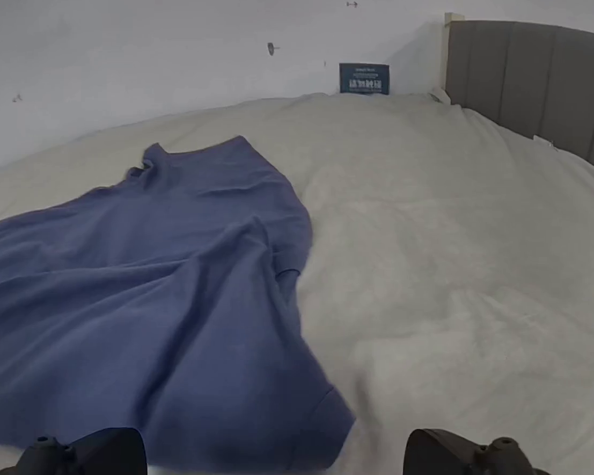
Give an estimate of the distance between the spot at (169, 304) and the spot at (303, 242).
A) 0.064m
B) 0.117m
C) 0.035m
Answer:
B
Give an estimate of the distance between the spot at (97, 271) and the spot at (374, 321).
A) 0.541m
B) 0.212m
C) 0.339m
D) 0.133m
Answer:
B
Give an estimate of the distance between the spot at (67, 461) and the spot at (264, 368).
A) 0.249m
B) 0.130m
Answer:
B
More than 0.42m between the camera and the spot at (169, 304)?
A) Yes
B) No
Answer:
B
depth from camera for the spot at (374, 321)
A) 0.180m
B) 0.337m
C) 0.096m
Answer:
A
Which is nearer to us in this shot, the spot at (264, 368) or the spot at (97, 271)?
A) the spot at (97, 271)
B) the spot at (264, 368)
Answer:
B
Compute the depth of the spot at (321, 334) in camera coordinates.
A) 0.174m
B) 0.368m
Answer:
A
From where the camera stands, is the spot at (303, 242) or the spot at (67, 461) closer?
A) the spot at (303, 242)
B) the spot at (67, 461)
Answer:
B
